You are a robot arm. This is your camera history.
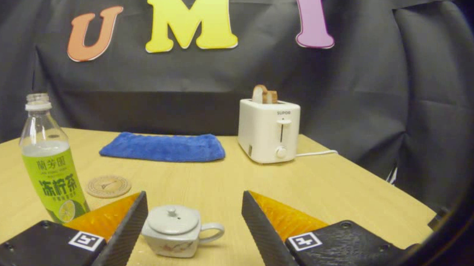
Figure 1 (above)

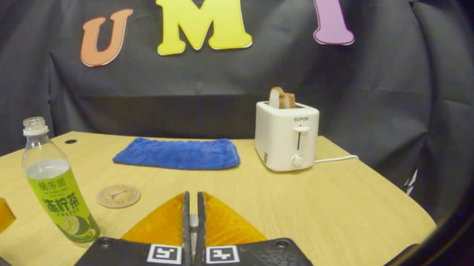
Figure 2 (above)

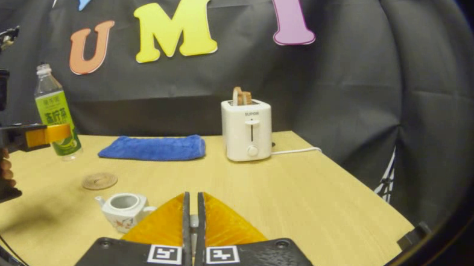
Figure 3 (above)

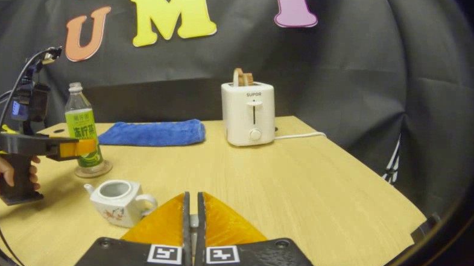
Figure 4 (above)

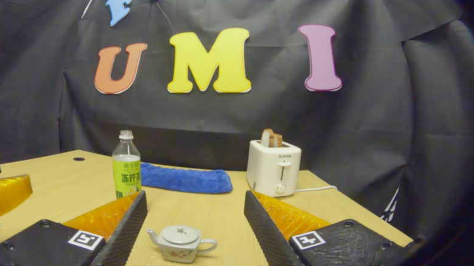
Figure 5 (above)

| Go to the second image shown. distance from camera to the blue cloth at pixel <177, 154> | 52.3 cm |
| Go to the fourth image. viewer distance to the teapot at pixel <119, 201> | 17.6 cm |
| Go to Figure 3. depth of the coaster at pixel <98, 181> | 36.3 cm |
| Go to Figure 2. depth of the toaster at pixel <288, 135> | 43.1 cm |
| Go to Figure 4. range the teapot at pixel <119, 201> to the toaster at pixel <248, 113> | 36.1 cm |
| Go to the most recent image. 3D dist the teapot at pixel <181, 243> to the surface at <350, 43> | 91.5 cm |
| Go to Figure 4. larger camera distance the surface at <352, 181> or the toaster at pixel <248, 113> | the toaster at pixel <248, 113> |
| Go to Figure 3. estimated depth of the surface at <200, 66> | 68.8 cm |
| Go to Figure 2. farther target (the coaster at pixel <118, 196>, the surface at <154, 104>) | the surface at <154, 104> |
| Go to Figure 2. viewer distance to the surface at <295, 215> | 29.6 cm |
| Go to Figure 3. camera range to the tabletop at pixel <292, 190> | 37.1 cm |
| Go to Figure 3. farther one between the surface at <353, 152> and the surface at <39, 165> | the surface at <353, 152> |
